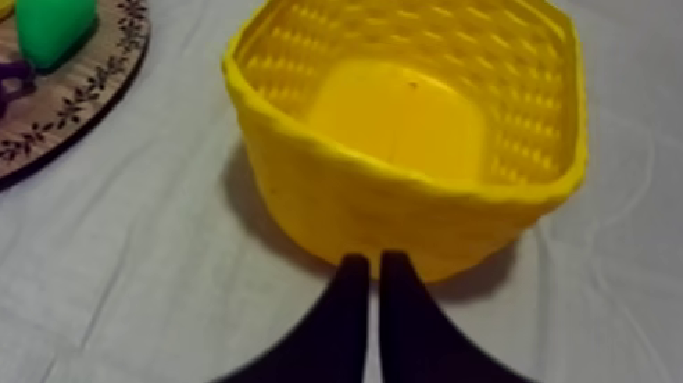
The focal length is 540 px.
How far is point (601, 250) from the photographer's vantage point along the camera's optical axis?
344 millimetres

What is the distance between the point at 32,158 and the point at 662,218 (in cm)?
45.3

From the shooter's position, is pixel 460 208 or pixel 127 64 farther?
pixel 127 64

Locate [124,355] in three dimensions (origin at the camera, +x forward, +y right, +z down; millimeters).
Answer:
(244, -109, 81)

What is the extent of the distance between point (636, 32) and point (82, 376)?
2.122 ft

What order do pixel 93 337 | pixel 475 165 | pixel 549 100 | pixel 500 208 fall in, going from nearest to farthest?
pixel 500 208 → pixel 93 337 → pixel 549 100 → pixel 475 165

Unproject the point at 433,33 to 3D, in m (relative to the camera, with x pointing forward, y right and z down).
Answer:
(0.390, 0.068, -0.118)

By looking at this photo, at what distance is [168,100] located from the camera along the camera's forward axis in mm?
351

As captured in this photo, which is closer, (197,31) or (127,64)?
(127,64)

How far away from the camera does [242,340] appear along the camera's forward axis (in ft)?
0.861

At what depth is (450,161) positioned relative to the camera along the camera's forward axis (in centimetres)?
36.2

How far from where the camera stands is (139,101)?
0.345 m

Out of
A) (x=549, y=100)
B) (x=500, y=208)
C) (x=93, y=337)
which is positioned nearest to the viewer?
(x=500, y=208)

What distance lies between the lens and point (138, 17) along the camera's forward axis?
38.3cm

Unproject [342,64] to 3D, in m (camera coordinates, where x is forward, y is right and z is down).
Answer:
(0.393, 0.000, -0.094)

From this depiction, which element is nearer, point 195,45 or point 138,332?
point 138,332

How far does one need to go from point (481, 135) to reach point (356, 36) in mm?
118

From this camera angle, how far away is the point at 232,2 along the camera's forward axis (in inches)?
17.09

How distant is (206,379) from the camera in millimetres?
245

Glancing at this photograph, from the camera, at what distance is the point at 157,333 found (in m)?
0.255

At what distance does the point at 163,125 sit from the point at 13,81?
12.7 centimetres

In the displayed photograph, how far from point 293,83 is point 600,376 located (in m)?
0.260

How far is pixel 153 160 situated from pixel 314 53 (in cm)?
12.6
